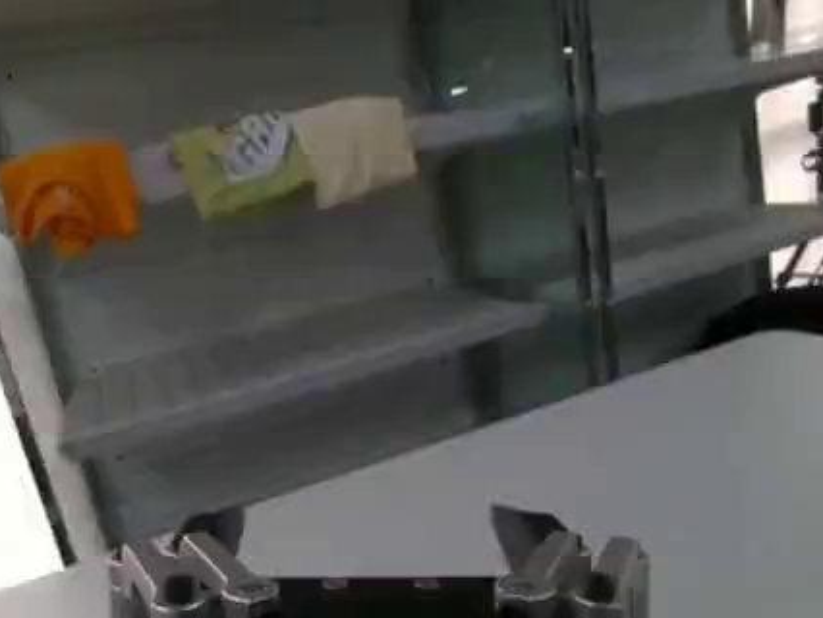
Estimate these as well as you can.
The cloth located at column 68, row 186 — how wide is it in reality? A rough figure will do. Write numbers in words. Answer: eighteen centimetres
